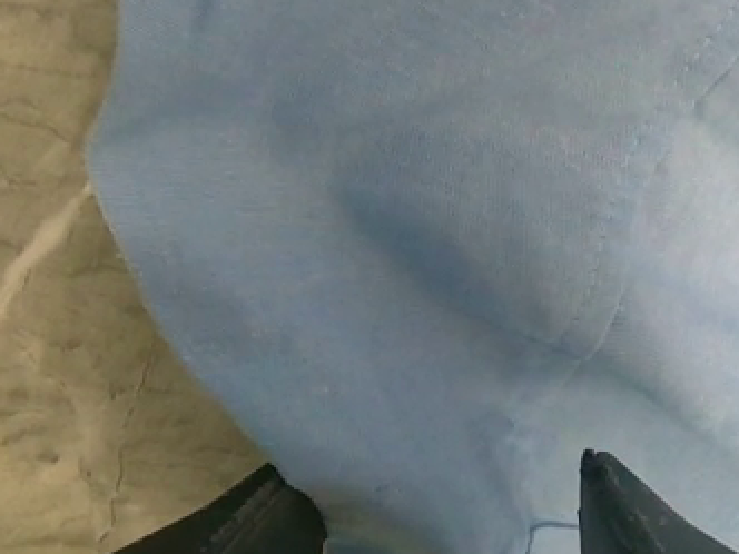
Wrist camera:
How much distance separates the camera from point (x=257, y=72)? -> roughly 13.7 cm
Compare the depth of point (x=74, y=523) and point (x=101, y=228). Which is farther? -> point (x=74, y=523)
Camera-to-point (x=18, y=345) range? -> roughly 15.2 cm
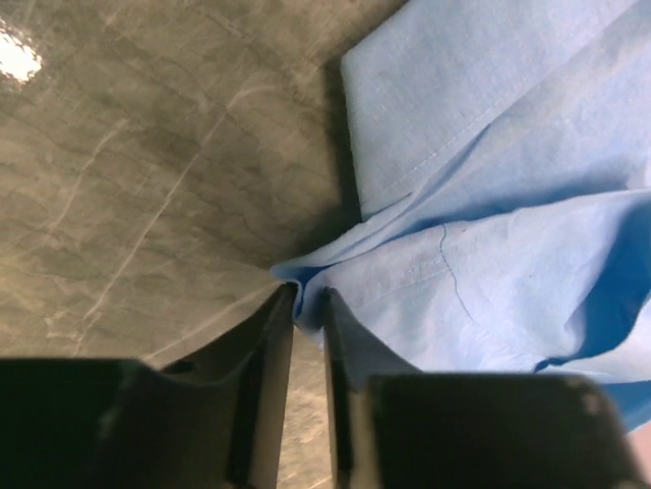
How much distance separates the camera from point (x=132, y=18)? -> roughly 9.3 cm
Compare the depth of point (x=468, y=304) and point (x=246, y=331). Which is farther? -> point (x=468, y=304)
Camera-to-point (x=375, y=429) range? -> roughly 3.3 cm
